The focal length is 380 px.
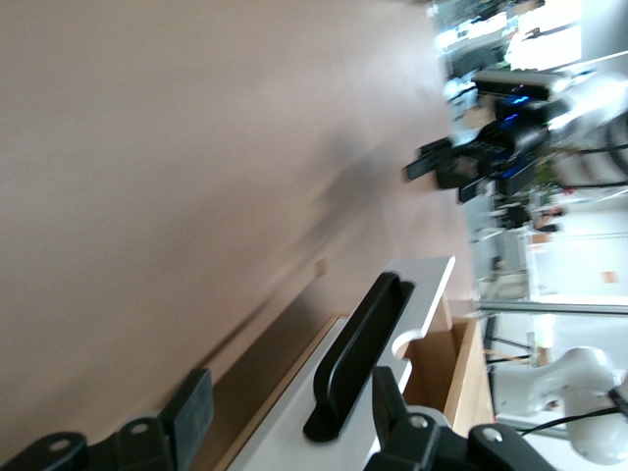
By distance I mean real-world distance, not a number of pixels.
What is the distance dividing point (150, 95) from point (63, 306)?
0.19m

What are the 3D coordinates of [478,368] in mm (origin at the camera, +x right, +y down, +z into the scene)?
(188, 150, 442)

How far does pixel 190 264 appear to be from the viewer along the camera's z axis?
0.36 metres

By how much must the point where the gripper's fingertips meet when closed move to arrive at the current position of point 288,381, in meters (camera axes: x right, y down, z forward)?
(-0.024, 0.109, 0.296)

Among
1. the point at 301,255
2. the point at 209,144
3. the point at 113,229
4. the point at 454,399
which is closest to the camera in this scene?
the point at 113,229

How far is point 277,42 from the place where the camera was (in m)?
0.50

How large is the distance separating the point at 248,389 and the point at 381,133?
23.10 inches

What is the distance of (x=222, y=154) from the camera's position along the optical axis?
405mm

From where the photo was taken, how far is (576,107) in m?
0.50

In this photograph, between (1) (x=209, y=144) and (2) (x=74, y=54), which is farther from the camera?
(1) (x=209, y=144)

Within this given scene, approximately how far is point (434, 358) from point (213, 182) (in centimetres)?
34.8

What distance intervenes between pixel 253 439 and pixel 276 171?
12.12 inches

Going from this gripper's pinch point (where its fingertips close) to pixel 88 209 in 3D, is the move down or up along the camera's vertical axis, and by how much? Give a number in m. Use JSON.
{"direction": "up", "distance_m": 0.085}

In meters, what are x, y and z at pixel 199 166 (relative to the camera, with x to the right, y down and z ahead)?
(-0.117, -0.073, 0.377)

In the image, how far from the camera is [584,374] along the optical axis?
32.67 inches

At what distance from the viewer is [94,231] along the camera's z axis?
28.7 cm

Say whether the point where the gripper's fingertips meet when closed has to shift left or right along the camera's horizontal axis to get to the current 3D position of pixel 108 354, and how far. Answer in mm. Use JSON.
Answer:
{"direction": "left", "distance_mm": 150}

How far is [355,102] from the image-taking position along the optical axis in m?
0.70

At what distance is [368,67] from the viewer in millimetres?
768

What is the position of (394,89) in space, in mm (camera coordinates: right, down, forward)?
(185, -356, 899)

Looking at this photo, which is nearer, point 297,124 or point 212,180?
point 212,180

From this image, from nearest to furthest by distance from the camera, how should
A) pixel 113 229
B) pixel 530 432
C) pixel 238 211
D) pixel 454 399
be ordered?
pixel 113 229 < pixel 454 399 < pixel 238 211 < pixel 530 432

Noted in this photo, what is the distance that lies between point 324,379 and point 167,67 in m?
0.31

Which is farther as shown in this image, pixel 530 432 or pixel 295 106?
pixel 530 432

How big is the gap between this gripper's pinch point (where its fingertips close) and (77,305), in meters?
0.20

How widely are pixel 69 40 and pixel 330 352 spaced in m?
0.30

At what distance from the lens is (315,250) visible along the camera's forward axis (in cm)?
55.0
